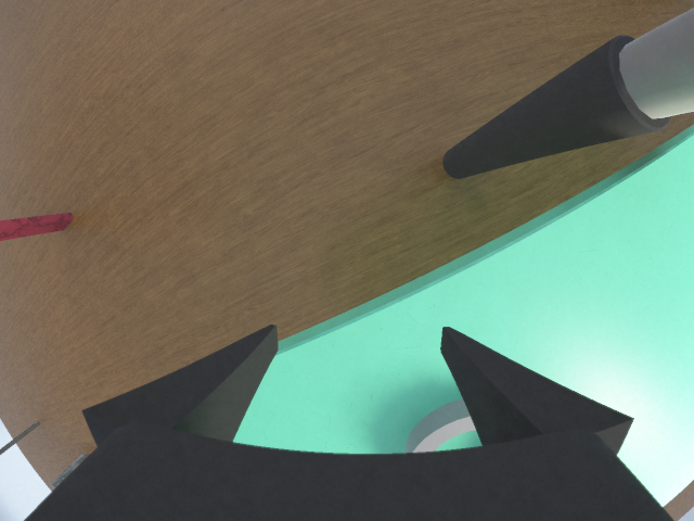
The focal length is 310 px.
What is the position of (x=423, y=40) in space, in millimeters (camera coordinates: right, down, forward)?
(226, -649, 738)

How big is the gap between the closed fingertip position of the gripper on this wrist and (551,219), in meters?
0.166

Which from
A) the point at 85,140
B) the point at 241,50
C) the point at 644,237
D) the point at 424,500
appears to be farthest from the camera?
the point at 85,140

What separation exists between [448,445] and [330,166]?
0.747m

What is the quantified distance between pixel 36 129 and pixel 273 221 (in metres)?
1.458

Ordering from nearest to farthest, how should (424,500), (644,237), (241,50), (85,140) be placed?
(424,500)
(644,237)
(241,50)
(85,140)

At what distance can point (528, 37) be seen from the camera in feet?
2.279

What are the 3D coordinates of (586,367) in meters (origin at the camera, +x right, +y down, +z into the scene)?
(0.216, 0.097, 0.210)

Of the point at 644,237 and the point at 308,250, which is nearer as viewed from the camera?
the point at 644,237

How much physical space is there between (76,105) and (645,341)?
1.774 metres

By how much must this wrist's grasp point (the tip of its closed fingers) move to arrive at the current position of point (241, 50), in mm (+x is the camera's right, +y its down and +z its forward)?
(-341, -705, 621)

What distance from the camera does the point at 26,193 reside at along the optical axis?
0.955m

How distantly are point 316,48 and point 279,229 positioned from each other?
22.07 inches

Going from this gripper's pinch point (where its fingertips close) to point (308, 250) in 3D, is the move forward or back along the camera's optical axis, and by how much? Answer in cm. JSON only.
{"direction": "forward", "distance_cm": 71.6}

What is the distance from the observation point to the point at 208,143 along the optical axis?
0.847 m

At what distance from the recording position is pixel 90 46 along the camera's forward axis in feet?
2.626

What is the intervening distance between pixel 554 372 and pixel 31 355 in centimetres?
240.4

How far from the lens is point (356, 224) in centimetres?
85.5

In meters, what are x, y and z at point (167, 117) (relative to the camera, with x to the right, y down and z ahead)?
(-0.600, -0.477, 0.840)

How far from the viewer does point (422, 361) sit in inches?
8.68

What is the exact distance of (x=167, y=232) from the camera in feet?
2.985

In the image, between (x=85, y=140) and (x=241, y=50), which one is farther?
(x=85, y=140)

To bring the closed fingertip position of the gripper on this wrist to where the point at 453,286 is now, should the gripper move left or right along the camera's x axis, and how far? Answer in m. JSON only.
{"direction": "right", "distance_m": 0.068}

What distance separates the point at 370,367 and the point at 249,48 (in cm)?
98.4

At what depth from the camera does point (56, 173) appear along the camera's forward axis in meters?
0.916

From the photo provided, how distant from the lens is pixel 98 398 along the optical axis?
3.652 feet
